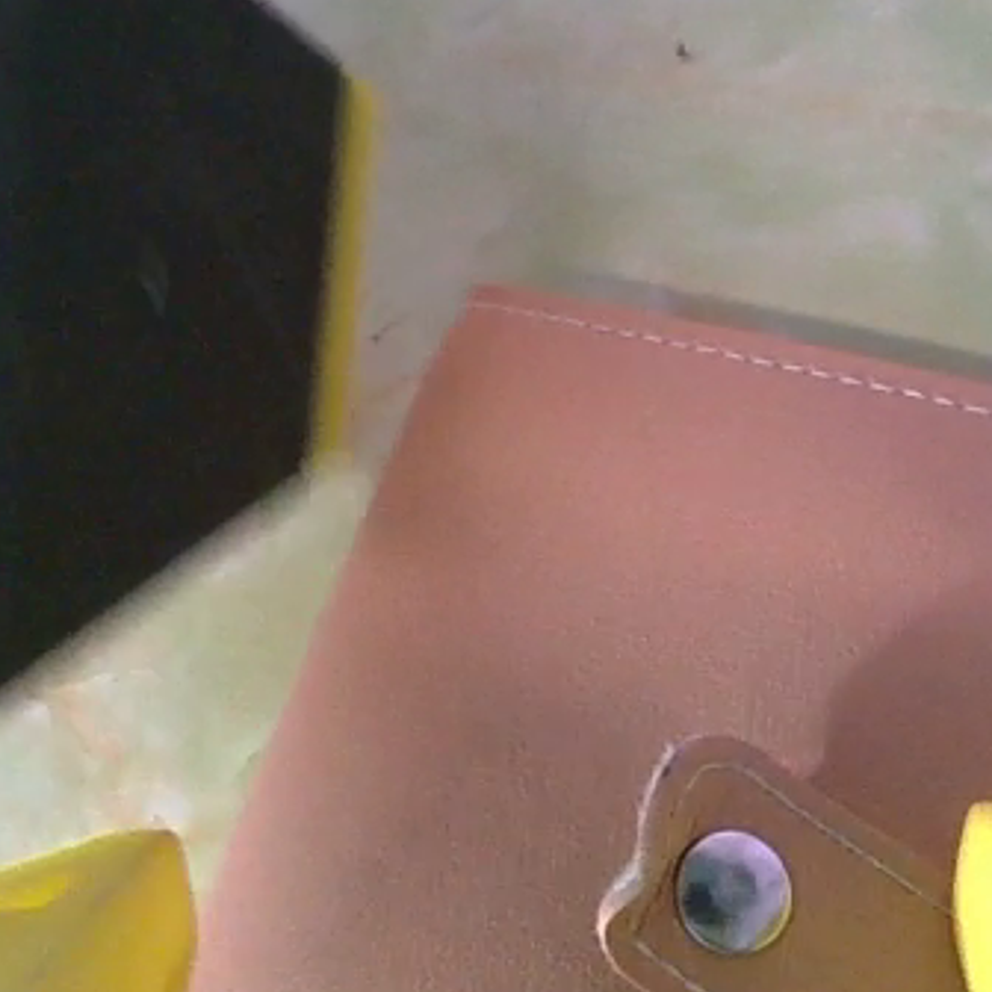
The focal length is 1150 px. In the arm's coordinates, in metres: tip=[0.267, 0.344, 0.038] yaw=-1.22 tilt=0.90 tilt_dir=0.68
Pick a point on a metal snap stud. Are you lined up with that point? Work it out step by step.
Metal snap stud: at (730, 881)
Where the gripper would land if lowered straight down: (619, 876)
Gap right in the picture ~ 0.009 m
Gap up in the picture ~ -0.001 m
Picture right, in the arm's axes = (cos(yaw), sin(yaw)) = (cos(-1.22), sin(-1.22)) = (0.344, -0.939)
Picture up, in the arm's axes = (-sin(yaw), cos(yaw)) = (0.939, 0.344)
Move = gap right * picture right + gap up * picture up = 0.009 * (0.344, -0.939) + (-0.001) * (0.939, 0.344) = (0.002, -0.009) m
New position = tip + move = (0.267, 0.344) + (0.002, -0.009) = (0.269, 0.335) m
Length of the move = sqrt(0.002**2 + (-0.009)**2) = 0.009 m
Lined up (within 0.02 m)? 0.009 < 0.02, so yes
